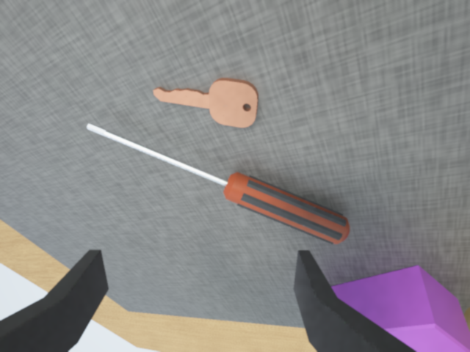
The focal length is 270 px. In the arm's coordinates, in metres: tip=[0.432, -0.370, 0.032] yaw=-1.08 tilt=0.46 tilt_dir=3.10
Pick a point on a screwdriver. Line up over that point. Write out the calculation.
Screwdriver: at (262, 198)
Where the gripper would land: (243, 151)
Offset right in the image ≈ 0.014 m
Offset up in the image ≈ -0.018 m
Image right, in the arm's axes = (cos(yaw), sin(yaw)) = (cos(-1.08), sin(-1.08)) = (0.471, -0.882)
Image up, in the arm's axes = (-sin(yaw), cos(yaw)) = (0.882, 0.471)
Move = offset right · image right + offset up · image up = 0.014 · (0.471, -0.882) + (-0.018) · (0.882, 0.471) = (-0.009, -0.021) m
Goal = tip + move = (0.432, -0.370) + (-0.009, -0.021) = (0.423, -0.391) m
Length of the move = √((-0.009)² + (-0.021)²) = 0.023 m
Lined up before the move (within 0.02 m)? 0.023 ≥ 0.02, so no
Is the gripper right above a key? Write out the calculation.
Key: at (219, 100)
Where the gripper would land: (243, 151)
Offset right in the image ≈ -0.013 m
Offset up in the image ≈ 0.029 m
Image right, in the arm's axes = (cos(yaw), sin(yaw)) = (cos(-1.08), sin(-1.08)) = (0.471, -0.882)
Image up, in the arm's axes = (-sin(yaw), cos(yaw)) = (0.882, 0.471)
Move = offset right · image right + offset up · image up = -0.013 · (0.471, -0.882) + 0.029 · (0.882, 0.471) = (0.019, 0.025) m
Goal = tip + move = (0.432, -0.370) + (0.019, 0.025) = (0.451, -0.345) m
Length of the move = √(0.019² + 0.025²) = 0.031 m
Lined up (within 0.02 m)? 0.031 ≥ 0.02, so no
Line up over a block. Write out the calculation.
Block: at (410, 309)
Where the gripper would land: (243, 151)
Offset right in the image ≈ 0.111 m
Offset up in the image ≈ -0.076 m
Image right, in the arm's axes = (cos(yaw), sin(yaw)) = (cos(-1.08), sin(-1.08)) = (0.471, -0.882)
Image up, in the arm's axes = (-sin(yaw), cos(yaw)) = (0.882, 0.471)
Move = offset right · image right + offset up · image up = 0.111 · (0.471, -0.882) + (-0.076) · (0.882, 0.471) = (-0.015, -0.134) m
Goal = tip + move = (0.432, -0.370) + (-0.015, -0.134) = (0.417, -0.504) m
Length of the move = √((-0.015)² + (-0.134)²) = 0.135 m
Lined up before the move (within 0.02 m)? 0.135 ≥ 0.02, so no
